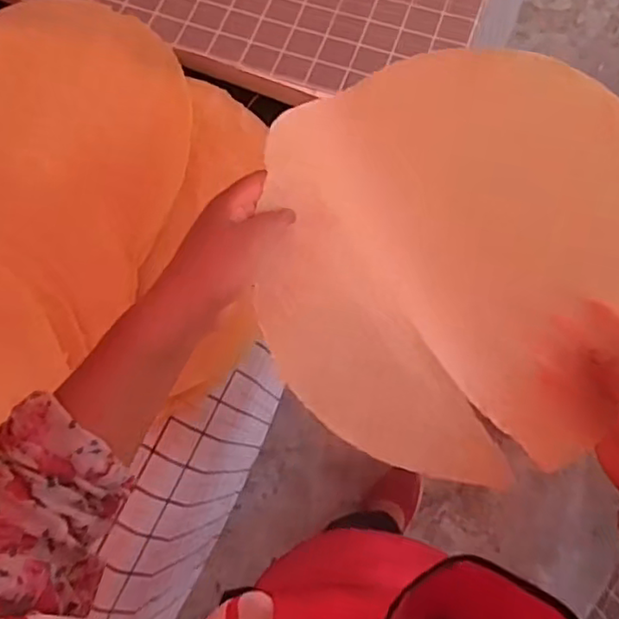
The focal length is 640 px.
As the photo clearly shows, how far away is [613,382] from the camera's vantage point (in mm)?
475

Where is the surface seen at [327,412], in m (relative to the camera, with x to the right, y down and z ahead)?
(0.015, 0.075, 0.502)

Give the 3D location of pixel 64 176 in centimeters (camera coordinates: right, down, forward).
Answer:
(-26.0, -14.5, 69.3)

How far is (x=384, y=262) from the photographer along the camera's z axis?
502mm

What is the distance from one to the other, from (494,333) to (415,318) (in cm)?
6.6

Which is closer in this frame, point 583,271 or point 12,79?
point 583,271

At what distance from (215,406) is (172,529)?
127 millimetres

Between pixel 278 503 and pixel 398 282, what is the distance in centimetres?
93.7

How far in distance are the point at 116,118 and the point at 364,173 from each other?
1.098 feet

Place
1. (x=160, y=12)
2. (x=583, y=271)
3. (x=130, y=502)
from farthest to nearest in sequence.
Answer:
(x=160, y=12), (x=130, y=502), (x=583, y=271)

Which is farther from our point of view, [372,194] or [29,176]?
[29,176]

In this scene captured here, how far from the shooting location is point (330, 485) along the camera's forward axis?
1.341 metres

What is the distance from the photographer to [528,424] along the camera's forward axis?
49.1 cm

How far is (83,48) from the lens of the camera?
2.356 feet

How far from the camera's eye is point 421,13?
27.08 inches

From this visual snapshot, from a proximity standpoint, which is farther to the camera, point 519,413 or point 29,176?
point 29,176

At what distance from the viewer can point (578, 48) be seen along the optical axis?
1.450 meters

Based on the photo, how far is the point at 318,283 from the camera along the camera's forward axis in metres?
0.487

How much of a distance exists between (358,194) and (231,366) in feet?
0.826

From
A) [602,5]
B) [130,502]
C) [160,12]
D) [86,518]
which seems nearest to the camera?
[86,518]

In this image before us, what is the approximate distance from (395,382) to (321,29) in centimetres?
42.8

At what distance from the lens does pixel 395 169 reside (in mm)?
504

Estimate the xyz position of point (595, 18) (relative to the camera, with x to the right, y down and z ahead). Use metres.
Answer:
(0.723, -0.733, 1.474)
